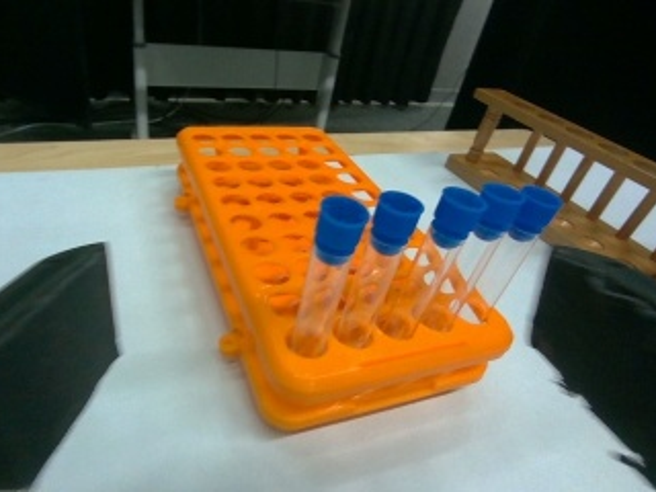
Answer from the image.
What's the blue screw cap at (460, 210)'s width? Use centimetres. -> Probably around 1.5 cm.
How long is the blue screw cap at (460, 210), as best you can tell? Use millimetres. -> I make the blue screw cap at (460, 210) about 22 mm.
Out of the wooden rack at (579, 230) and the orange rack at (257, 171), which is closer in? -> That's the orange rack.
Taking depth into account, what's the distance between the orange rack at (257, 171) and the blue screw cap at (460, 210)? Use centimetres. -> I get 17.3 cm.
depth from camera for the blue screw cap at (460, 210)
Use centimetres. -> Close to 15.8 cm.
